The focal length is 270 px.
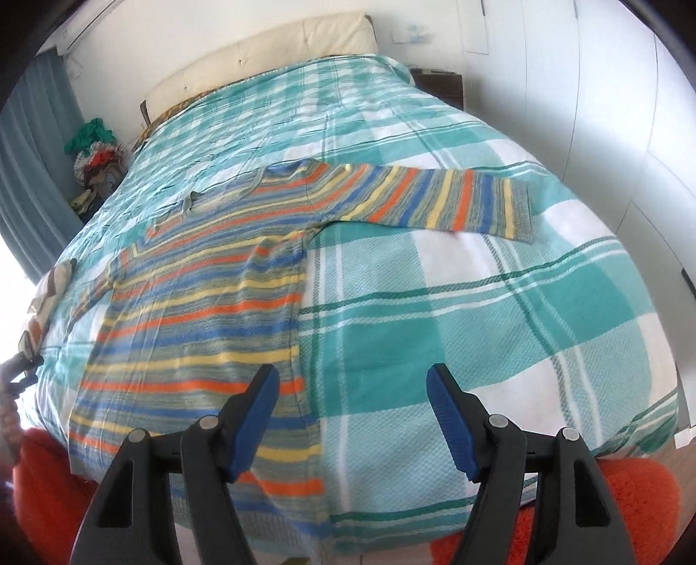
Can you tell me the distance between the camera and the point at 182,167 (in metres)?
0.727

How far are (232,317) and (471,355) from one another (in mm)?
207

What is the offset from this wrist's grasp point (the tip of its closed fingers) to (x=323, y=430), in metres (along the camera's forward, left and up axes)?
(0.038, 0.020, -0.054)

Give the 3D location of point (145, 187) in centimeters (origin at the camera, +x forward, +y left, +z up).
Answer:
(75.3, 81.0, 43.9)

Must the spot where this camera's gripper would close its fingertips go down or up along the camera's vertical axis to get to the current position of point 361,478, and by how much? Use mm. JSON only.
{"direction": "down", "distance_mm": 76}

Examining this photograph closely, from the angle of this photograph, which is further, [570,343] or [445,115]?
[445,115]

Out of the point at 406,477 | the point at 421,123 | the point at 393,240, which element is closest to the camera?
the point at 406,477

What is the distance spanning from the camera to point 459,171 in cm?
30.7

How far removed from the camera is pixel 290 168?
1.343 feet

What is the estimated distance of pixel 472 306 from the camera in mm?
202

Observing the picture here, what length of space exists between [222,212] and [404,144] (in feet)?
1.055

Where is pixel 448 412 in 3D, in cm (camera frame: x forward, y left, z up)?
(8.6, -3.5, -4.1)

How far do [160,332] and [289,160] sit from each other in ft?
1.215

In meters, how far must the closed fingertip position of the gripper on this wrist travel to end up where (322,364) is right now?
0.073

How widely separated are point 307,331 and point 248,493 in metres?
0.140

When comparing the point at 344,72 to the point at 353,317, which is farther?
the point at 344,72

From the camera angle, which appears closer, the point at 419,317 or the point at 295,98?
the point at 419,317

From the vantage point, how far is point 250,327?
0.224m

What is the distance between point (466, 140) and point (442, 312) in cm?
32.8

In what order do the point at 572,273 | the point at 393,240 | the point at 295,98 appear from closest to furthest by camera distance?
the point at 572,273 < the point at 393,240 < the point at 295,98

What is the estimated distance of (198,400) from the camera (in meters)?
0.188

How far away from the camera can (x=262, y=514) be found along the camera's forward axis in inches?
5.24

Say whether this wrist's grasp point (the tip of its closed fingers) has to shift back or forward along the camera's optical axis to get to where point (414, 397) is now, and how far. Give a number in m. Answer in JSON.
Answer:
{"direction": "forward", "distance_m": 0.040}

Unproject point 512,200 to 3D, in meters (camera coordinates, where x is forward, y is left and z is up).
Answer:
(0.262, -0.192, 0.117)

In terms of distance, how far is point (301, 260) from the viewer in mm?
270

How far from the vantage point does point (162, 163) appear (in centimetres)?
96.2

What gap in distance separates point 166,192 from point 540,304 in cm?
83.9
